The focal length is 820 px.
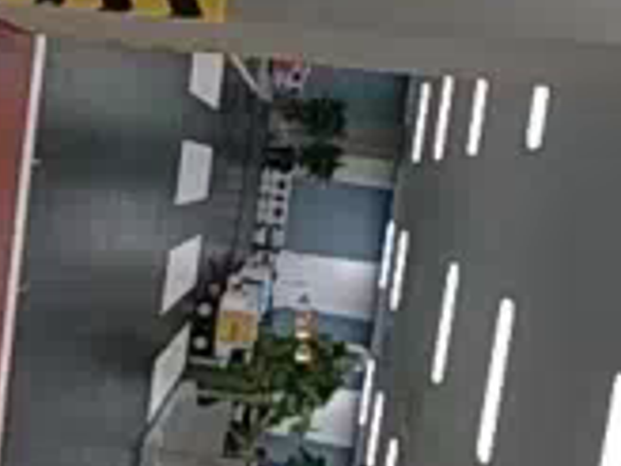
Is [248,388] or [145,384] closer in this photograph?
[145,384]

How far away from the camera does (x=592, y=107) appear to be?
5.340 m

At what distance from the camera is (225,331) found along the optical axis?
8.993 meters

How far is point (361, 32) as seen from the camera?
2.183 meters

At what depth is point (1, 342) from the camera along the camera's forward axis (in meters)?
3.011

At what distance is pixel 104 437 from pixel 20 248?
241.7 centimetres

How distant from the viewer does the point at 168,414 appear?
24.938ft

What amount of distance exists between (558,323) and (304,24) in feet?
12.380

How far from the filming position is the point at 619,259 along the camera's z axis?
4598mm

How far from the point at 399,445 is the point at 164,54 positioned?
223.71 inches

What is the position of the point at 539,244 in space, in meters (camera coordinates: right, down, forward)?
(1.561, 0.075, 6.099)

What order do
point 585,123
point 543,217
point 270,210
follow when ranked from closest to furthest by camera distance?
point 585,123
point 543,217
point 270,210

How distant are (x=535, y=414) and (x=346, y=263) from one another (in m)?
4.787

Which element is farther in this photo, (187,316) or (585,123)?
(187,316)

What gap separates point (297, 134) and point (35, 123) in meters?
7.811

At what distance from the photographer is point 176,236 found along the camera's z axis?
7.061 m

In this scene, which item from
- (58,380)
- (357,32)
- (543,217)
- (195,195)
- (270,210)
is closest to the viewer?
(357,32)

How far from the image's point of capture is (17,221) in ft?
9.924

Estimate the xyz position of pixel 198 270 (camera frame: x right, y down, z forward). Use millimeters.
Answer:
(-1204, 400, 8663)

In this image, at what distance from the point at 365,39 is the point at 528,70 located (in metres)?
0.589

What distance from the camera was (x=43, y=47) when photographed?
3.059 m

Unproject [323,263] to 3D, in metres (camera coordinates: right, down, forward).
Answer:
(0.118, 0.366, 10.237)

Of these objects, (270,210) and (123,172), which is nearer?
(123,172)
